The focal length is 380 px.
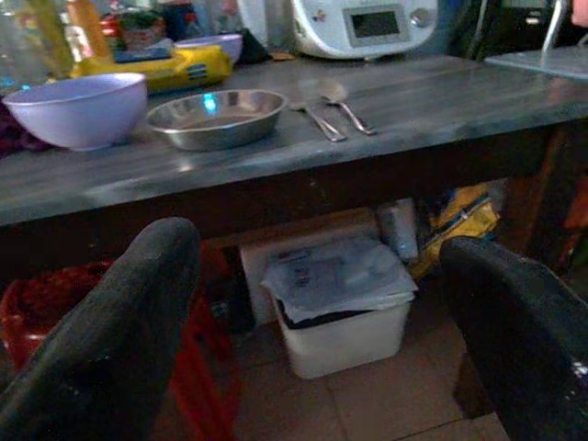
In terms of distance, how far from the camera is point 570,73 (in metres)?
0.571

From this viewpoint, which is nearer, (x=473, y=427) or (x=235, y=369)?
(x=473, y=427)

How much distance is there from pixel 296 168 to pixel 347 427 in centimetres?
71.0

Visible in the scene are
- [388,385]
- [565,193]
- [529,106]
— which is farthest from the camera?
[388,385]

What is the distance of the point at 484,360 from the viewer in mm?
80

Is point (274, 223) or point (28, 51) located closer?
point (274, 223)

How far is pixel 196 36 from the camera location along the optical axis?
32.55 inches

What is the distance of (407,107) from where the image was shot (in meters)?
0.464

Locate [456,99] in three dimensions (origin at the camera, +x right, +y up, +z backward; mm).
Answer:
(204, 153, -481)

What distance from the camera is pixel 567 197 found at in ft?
1.734

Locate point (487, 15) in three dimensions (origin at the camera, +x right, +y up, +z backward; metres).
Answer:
(0.443, 0.476, -0.870)

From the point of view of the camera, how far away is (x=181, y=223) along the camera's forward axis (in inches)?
3.78

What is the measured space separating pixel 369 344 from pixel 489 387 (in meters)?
0.896

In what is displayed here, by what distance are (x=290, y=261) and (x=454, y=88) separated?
55.2 cm

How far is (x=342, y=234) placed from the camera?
978 mm

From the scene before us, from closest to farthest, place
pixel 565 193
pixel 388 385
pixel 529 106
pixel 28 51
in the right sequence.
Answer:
pixel 529 106 < pixel 565 193 < pixel 28 51 < pixel 388 385

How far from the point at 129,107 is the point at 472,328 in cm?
41.6

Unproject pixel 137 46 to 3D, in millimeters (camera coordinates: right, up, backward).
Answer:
(-323, 345, -745)

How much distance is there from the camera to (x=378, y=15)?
727 millimetres

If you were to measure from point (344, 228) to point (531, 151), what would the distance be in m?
0.542

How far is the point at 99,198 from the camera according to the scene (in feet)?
1.112

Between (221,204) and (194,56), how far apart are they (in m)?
0.355

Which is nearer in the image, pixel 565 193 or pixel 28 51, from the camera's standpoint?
pixel 565 193
